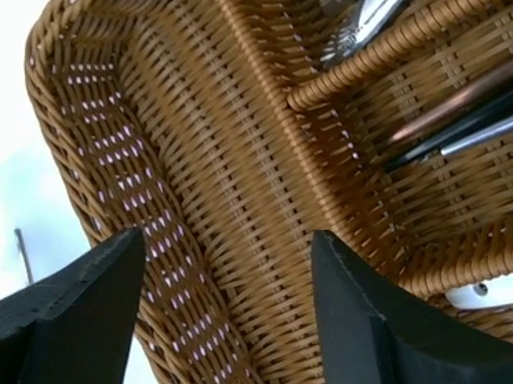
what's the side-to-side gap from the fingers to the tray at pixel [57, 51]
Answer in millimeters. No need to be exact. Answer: 91 to the left
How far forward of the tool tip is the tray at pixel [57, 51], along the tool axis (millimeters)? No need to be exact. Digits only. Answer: 141
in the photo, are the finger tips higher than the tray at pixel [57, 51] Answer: no
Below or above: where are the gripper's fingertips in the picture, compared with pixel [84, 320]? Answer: above
